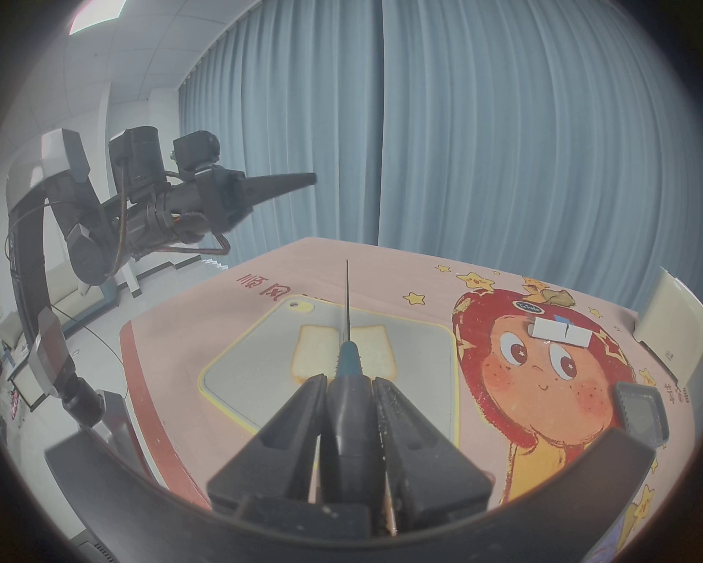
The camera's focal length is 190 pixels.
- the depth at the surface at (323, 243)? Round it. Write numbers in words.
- fifty-six centimetres
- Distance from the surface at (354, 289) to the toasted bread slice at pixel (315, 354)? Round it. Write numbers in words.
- sixteen centimetres
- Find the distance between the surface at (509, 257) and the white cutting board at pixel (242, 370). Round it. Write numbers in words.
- one hundred six centimetres
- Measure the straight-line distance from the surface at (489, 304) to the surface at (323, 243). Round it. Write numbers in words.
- forty-six centimetres
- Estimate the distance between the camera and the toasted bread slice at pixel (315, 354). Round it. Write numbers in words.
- nineteen centimetres
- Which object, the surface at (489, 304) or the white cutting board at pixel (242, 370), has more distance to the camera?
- the surface at (489, 304)
